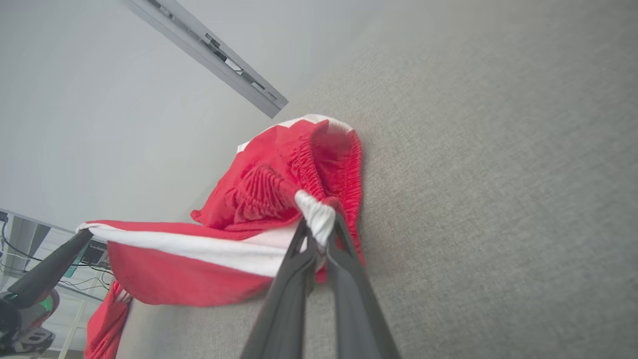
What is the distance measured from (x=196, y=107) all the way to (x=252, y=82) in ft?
0.559

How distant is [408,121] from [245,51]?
55.7 centimetres

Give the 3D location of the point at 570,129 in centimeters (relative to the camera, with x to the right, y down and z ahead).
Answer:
(11.7, -3.2, 10.8)

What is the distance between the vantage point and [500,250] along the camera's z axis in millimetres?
106

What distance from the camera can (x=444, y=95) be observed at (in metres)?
0.168

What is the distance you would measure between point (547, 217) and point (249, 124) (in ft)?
2.366

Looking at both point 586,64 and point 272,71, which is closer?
point 586,64

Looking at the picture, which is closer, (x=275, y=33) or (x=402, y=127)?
(x=402, y=127)

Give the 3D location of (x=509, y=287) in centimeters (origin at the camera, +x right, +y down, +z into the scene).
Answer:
(7.9, 3.7, 9.8)

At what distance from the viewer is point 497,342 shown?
0.309 ft

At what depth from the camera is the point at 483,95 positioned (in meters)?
0.147

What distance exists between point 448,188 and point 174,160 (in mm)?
849

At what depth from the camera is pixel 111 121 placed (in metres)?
0.670

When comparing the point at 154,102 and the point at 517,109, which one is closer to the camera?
the point at 517,109

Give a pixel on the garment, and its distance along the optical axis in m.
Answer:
[269, 185], 0.162 m

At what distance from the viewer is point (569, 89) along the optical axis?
0.116 meters

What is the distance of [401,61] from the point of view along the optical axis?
8.79 inches

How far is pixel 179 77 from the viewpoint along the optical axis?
0.604 m
